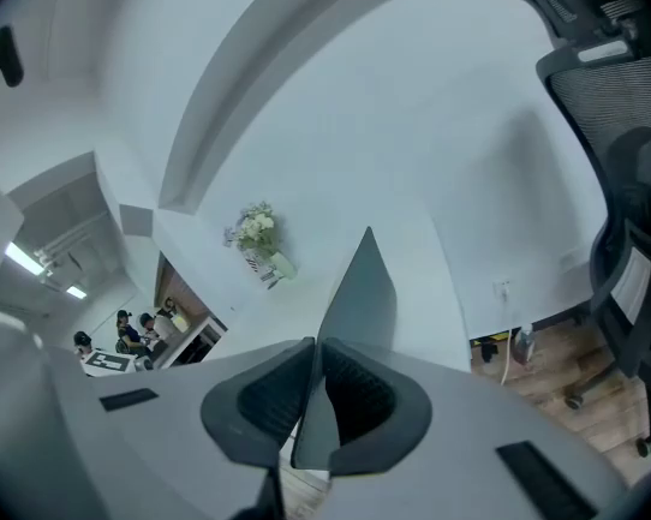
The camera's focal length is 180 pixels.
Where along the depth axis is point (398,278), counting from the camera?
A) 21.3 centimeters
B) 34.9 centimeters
B) 34.9 centimeters
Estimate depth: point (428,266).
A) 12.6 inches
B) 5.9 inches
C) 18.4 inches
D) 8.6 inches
A) 12.6 inches
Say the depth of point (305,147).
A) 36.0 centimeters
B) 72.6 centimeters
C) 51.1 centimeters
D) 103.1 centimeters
C) 51.1 centimeters
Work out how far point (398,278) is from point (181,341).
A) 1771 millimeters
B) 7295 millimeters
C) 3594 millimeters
A) 1771 millimeters
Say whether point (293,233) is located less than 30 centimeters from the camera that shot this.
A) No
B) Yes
A) No
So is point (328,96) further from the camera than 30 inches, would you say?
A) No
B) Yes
A) No
